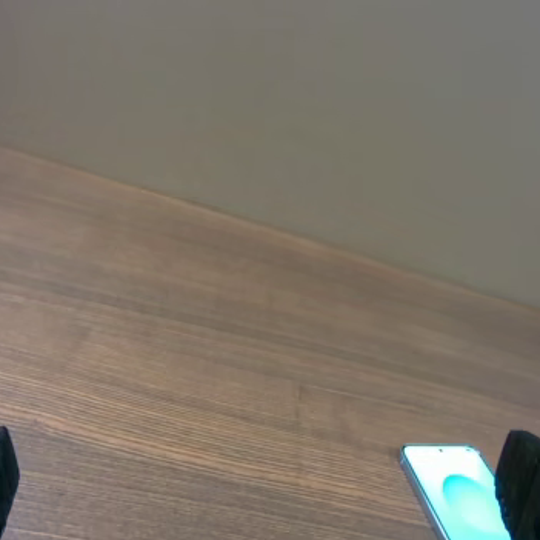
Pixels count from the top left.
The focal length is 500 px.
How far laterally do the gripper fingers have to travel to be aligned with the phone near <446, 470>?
That's 0.129 m to the right.

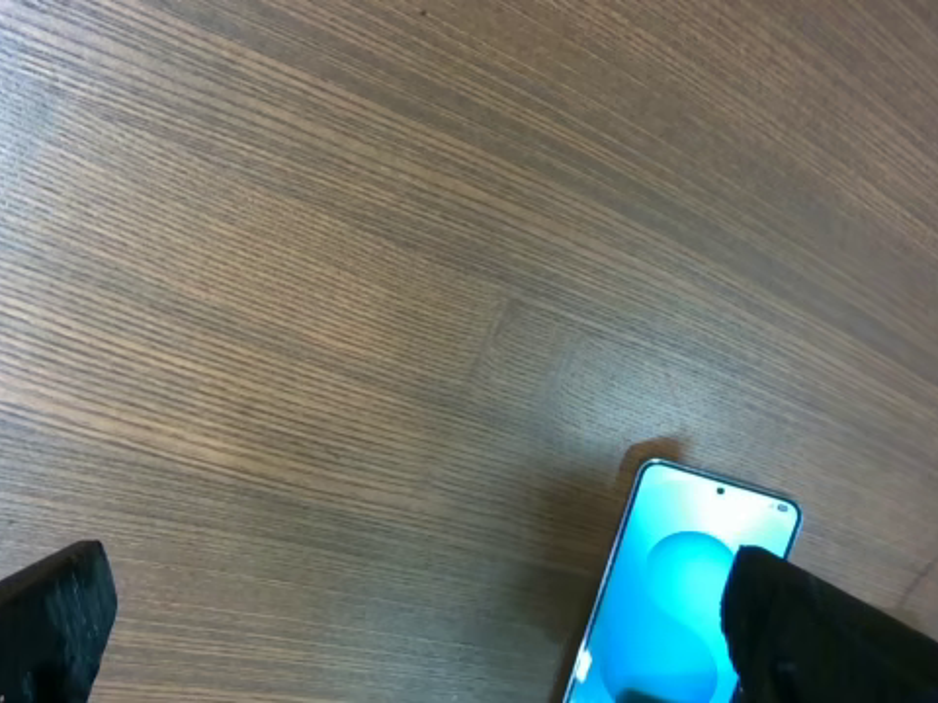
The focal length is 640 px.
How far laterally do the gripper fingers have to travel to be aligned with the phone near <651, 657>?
That's 0.104 m to the right.

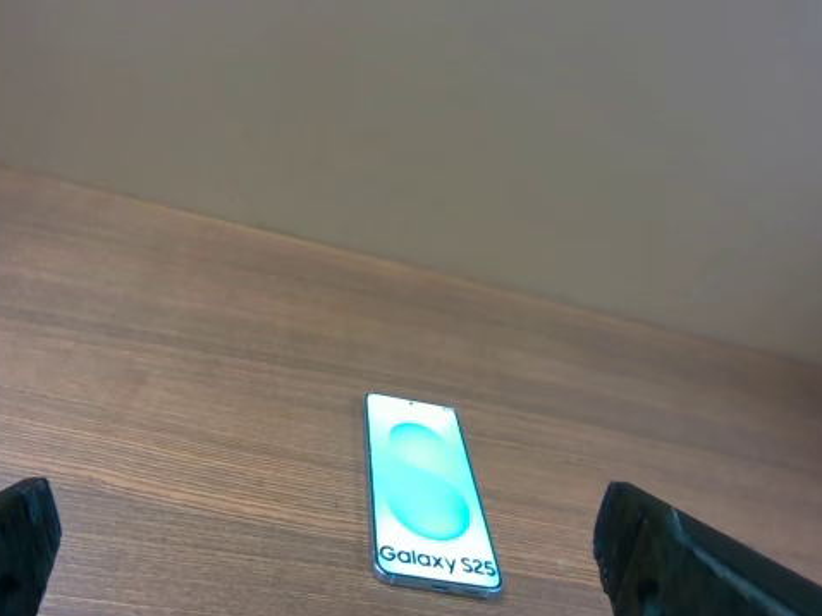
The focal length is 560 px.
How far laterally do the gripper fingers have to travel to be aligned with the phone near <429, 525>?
That's 0.053 m to the right.

